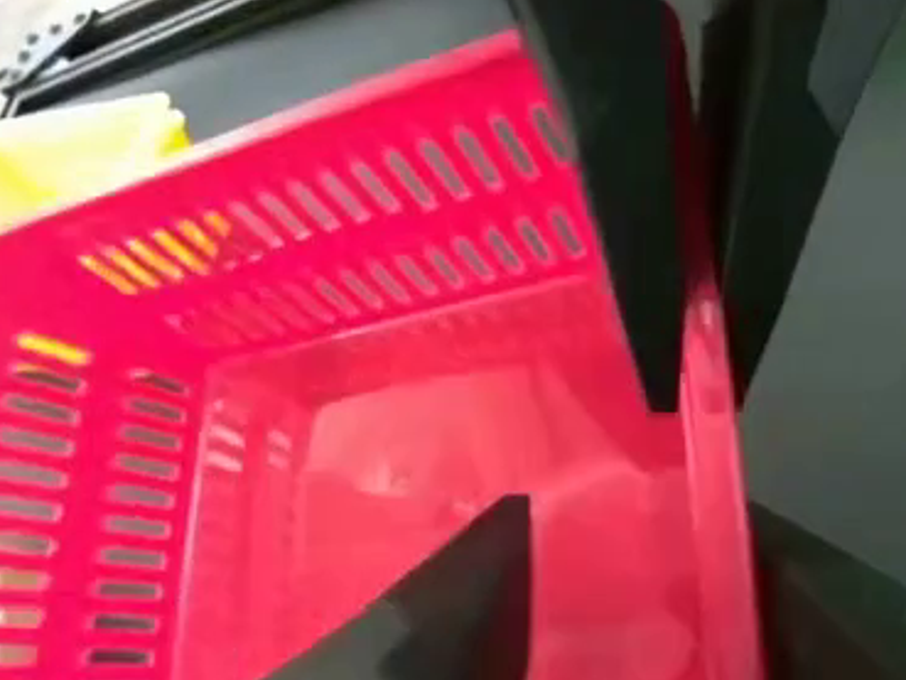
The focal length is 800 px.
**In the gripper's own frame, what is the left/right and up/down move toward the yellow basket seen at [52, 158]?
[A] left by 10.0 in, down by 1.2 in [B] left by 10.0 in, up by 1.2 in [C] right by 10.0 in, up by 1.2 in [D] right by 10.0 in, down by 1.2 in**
[B]

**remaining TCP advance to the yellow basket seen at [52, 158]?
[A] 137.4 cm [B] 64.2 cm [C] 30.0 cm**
[C]

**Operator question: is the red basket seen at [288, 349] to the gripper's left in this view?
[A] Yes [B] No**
[A]

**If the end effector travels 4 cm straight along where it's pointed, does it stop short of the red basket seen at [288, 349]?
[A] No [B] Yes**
[B]

